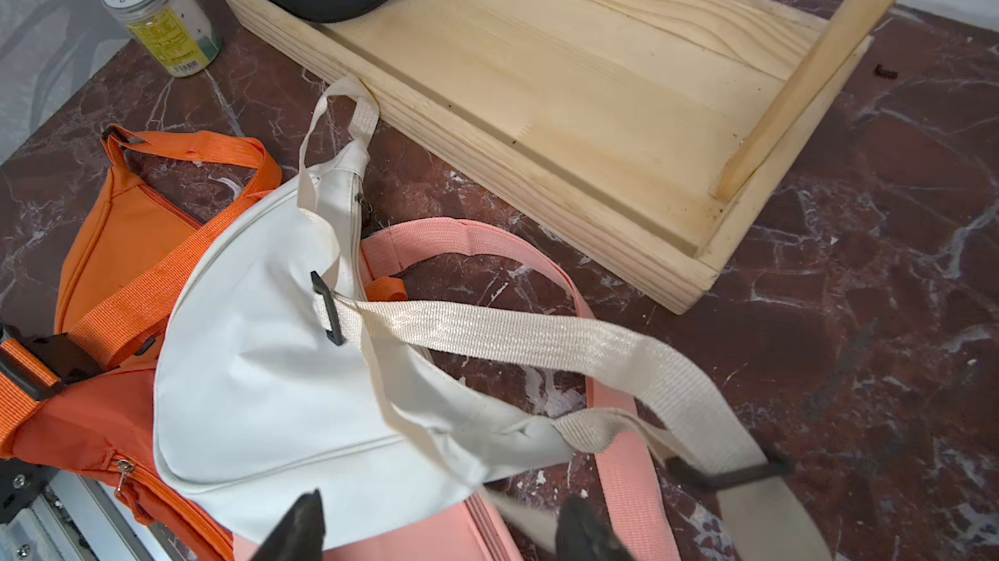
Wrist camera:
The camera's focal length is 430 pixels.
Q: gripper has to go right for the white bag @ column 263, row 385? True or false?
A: false
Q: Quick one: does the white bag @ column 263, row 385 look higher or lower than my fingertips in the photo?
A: higher
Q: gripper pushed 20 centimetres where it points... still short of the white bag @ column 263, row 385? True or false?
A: false
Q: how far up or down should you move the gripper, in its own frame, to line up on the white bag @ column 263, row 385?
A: 6.9 centimetres down
